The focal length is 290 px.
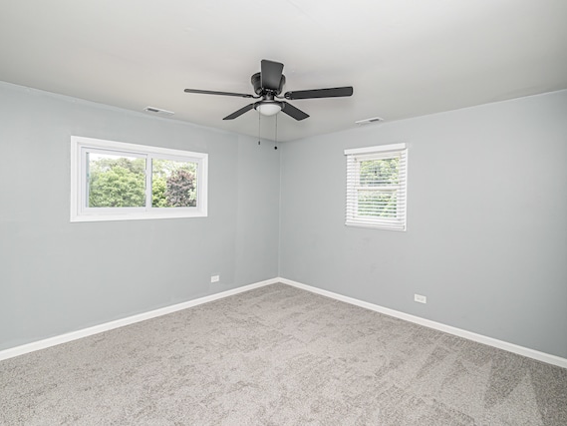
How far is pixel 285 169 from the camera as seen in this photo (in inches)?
199

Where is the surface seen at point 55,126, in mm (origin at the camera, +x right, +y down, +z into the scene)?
(-2237, -849, 2769)

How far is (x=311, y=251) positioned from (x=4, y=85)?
405 centimetres

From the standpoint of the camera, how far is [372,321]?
3584 mm

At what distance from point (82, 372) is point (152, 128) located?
8.59 ft

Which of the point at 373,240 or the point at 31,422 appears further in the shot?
the point at 373,240

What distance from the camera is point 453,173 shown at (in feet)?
10.8

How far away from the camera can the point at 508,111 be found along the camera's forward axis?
2959 mm

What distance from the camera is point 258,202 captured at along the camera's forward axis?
4.79 metres

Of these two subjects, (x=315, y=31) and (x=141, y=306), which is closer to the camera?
(x=315, y=31)

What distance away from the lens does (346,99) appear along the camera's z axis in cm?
292

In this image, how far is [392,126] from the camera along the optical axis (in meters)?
3.76

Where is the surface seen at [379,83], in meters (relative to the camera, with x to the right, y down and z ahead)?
(0.81, -1.10, 2.54)

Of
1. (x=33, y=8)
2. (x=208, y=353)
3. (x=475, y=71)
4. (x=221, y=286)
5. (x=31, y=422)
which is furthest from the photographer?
(x=221, y=286)

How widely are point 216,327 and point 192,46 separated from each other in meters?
2.77

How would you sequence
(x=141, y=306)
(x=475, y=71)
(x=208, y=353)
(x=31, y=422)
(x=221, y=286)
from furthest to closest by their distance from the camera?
1. (x=221, y=286)
2. (x=141, y=306)
3. (x=208, y=353)
4. (x=475, y=71)
5. (x=31, y=422)

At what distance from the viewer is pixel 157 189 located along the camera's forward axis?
145 inches

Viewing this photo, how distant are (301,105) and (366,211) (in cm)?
180

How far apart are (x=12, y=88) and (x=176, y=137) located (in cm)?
161

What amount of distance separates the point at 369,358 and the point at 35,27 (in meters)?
3.49

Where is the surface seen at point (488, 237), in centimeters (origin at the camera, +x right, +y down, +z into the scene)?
(208, 25, 309)

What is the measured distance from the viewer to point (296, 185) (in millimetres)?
4886

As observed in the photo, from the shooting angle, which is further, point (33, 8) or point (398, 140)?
point (398, 140)
